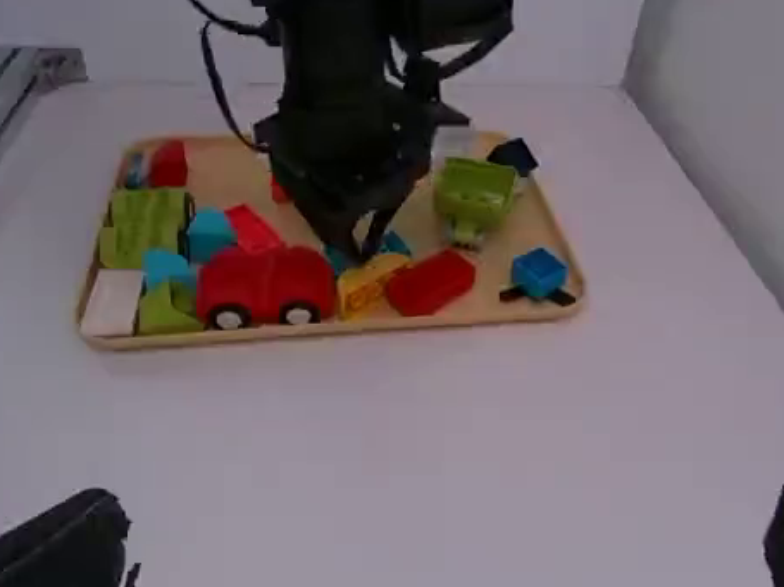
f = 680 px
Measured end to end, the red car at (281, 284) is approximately 9.4 cm.
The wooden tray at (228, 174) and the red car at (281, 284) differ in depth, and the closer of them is the red car.
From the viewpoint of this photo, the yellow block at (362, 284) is 48.6 cm away.
